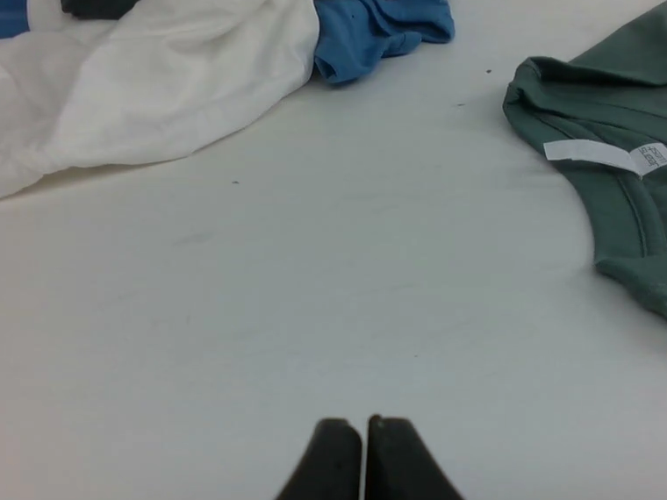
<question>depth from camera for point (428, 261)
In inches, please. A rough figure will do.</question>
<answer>About 14 in.</answer>
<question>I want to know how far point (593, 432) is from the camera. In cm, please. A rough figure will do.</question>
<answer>About 27 cm.</answer>
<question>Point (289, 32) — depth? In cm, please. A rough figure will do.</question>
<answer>About 46 cm.</answer>
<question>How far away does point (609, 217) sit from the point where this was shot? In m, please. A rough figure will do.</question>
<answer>About 0.36 m.</answer>
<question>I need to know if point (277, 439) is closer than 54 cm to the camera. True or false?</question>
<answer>True.</answer>
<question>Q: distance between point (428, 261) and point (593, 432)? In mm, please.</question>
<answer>About 109 mm.</answer>
